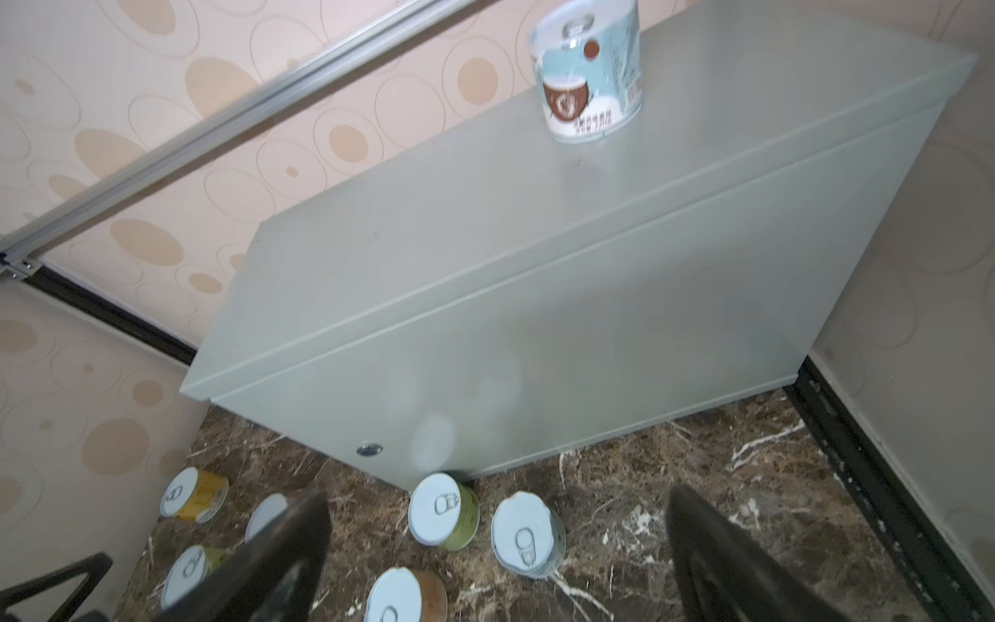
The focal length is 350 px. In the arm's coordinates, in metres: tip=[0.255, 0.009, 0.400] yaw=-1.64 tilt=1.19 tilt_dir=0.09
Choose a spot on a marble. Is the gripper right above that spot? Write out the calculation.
Marble: pixel (741, 450)
Where the gripper would land: (625, 588)
Offset right in the picture ≈ 0.160 m
Offset up in the picture ≈ 0.117 m
Picture right, in the arm's axes = (cos(yaw), sin(yaw)) = (cos(-1.64), sin(-1.64)) = (-0.069, -0.998)
Picture up, in the arm's axes = (-sin(yaw), cos(yaw)) = (0.998, -0.069)
Move = offset right · picture right + offset up · picture up = 0.160 · (-0.069, -0.998) + 0.117 · (0.998, -0.069) = (0.106, -0.168) m
New position = tip + move = (0.255, 0.009) + (0.106, -0.168) = (0.361, -0.159) m
Distance to move = √(0.106² + (-0.168)²) = 0.199 m
Lined up (within 0.02 m)? 0.199 ≥ 0.02, so no
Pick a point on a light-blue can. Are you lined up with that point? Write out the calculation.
Light-blue can: pixel (585, 40)
Where the gripper would land: (625, 588)
Offset right in the picture ≈ 0.066 m, after correcting for the viewing angle (in raw pixels, the point is left of the landing spot)
Offset up in the picture ≈ 0.228 m
Picture right, in the arm's axes = (cos(yaw), sin(yaw)) = (cos(-1.64), sin(-1.64)) = (-0.069, -0.998)
Picture up, in the arm's axes = (-sin(yaw), cos(yaw)) = (0.998, -0.069)
Move = offset right · picture right + offset up · picture up = 0.066 · (-0.069, -0.998) + 0.228 · (0.998, -0.069) = (0.223, -0.082) m
New position = tip + move = (0.255, 0.009) + (0.223, -0.082) = (0.478, -0.073) m
Distance to move = √(0.223² + (-0.082)²) = 0.238 m
Lined up (within 0.02 m)? 0.238 ≥ 0.02, so no
